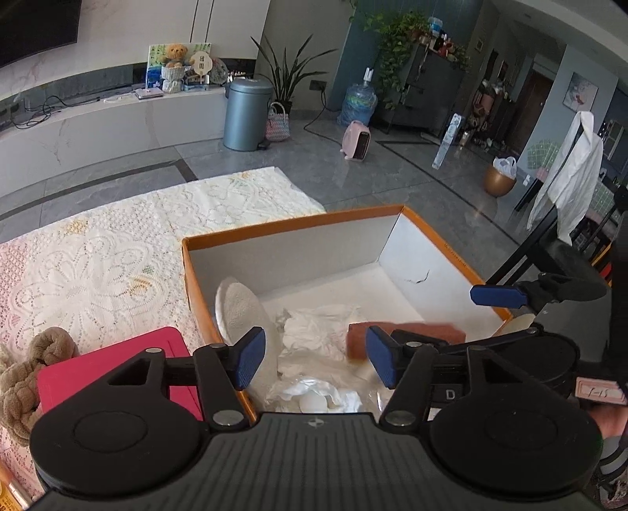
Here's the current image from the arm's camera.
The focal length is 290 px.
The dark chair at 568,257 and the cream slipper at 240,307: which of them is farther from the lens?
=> dark chair
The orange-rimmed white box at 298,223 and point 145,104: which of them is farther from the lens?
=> point 145,104
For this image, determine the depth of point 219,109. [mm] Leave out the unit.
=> 1479
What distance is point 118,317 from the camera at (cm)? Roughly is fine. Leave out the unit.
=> 28
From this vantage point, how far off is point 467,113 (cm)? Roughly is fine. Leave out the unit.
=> 353
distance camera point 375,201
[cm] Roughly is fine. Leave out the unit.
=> 150
